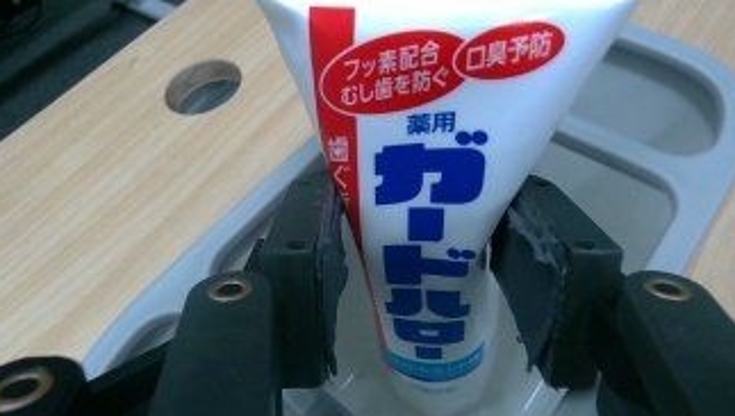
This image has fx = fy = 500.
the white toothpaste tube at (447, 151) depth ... 3.2 inches
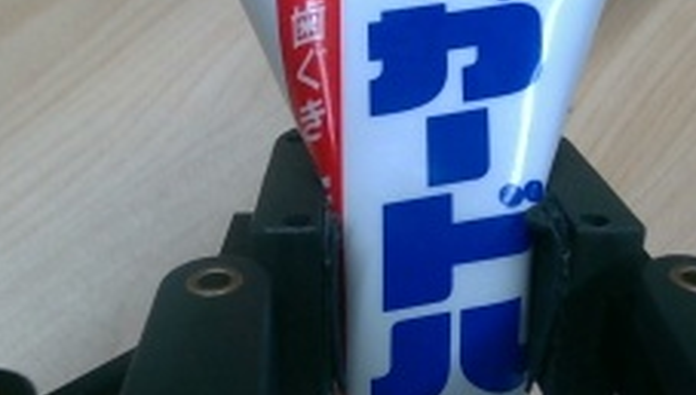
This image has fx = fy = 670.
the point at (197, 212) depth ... 8.1 inches
